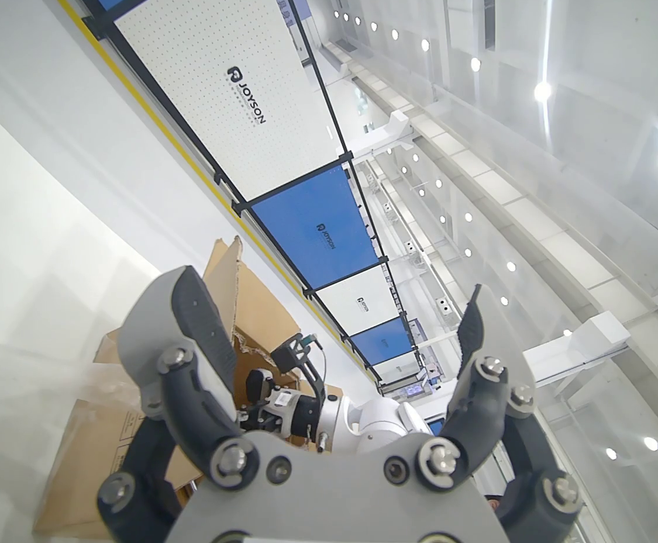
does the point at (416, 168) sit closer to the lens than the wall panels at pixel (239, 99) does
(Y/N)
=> N.
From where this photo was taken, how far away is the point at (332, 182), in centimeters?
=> 259.6 cm.
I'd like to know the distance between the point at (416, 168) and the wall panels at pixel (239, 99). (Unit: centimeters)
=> 740.2 cm.
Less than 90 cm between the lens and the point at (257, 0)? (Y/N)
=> N.
